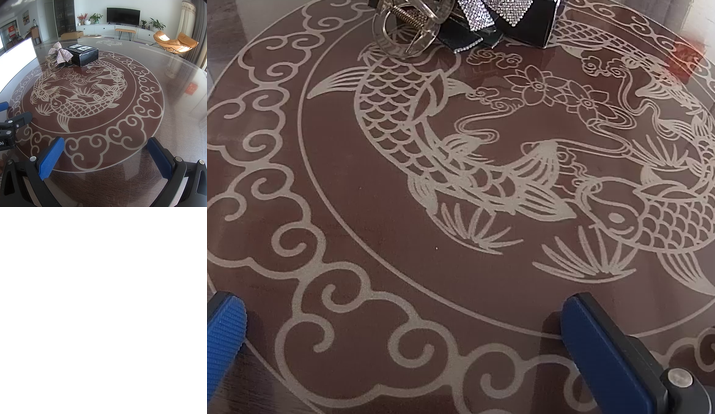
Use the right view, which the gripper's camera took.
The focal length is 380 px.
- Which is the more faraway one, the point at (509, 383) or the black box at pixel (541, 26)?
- The black box at pixel (541, 26).
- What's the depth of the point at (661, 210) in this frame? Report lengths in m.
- 0.150 meters.
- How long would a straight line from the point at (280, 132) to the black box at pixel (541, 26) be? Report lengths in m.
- 0.150 meters.
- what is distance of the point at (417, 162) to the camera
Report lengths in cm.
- 14.7 centimeters.
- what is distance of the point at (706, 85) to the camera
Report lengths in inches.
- 8.6 inches.
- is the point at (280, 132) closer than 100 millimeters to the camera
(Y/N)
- N.
